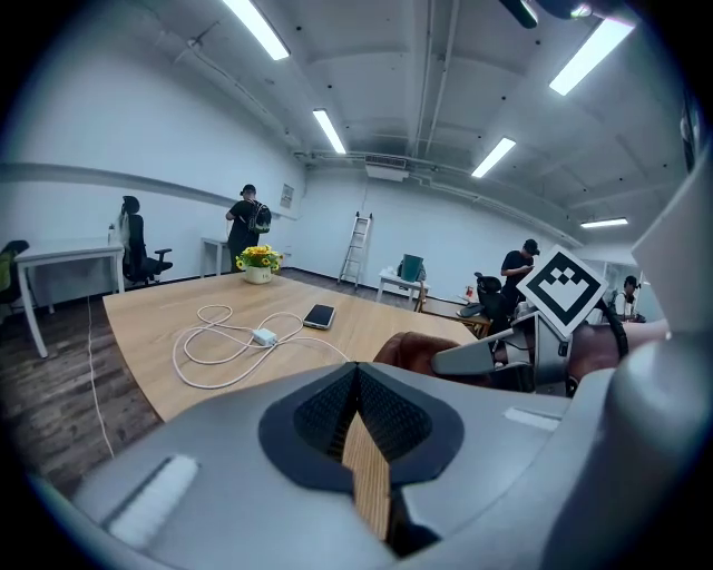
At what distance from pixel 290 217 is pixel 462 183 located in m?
4.437

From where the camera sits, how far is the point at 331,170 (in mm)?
4135

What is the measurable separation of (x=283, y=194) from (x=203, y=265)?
2.427 meters

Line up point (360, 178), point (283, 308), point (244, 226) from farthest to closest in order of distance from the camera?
point (360, 178) → point (244, 226) → point (283, 308)

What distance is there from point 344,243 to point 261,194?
226.0 cm

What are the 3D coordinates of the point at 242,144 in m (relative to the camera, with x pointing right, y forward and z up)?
(-1.949, 2.080, 2.371)

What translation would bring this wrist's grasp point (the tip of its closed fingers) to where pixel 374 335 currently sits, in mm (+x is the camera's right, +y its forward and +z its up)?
(50, 381, -110)

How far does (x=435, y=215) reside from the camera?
12.310 feet

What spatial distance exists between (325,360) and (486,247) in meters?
4.733

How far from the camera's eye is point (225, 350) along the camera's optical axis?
10.98 inches

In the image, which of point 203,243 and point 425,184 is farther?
point 425,184

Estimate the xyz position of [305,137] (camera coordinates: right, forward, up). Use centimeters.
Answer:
(-110.5, 298.2, 320.6)

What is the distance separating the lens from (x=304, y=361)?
0.319m

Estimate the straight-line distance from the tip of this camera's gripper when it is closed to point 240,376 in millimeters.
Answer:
260

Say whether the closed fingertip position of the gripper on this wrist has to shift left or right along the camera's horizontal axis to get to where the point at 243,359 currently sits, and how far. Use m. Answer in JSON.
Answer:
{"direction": "left", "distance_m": 0.225}

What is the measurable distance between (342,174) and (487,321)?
15.052ft

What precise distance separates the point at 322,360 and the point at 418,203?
437.3 centimetres

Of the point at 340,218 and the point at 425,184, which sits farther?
the point at 340,218

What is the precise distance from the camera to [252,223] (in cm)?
209.0

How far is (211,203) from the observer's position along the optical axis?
6.794ft

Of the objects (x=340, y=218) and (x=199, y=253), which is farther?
(x=340, y=218)

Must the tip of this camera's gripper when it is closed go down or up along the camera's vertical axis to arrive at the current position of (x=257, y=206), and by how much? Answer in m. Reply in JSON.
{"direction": "up", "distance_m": 1.122}

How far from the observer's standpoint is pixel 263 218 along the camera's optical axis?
2172 millimetres

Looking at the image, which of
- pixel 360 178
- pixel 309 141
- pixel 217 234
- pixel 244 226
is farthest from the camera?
pixel 360 178

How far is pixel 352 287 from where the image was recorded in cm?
406.4

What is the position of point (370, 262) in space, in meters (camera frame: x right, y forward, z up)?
(0.373, 4.211, 0.489)

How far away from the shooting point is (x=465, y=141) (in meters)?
2.391
